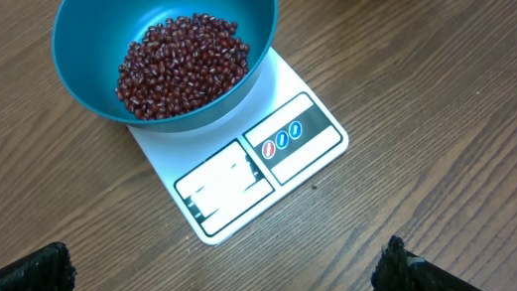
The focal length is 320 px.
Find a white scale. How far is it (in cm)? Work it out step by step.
Position in the image: (230, 165)
Edges: (168, 189), (314, 94)
Size in pixels = √((314 - 168)² + (189 - 94)²) = 174 px
Real size ≈ 15.2 cm
Depth = focal length × real size / size in pixels = 320 × 15.2 / 174 = 28.0 cm
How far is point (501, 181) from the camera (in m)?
0.26
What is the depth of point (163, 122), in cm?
20.2
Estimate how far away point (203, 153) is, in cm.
28.0
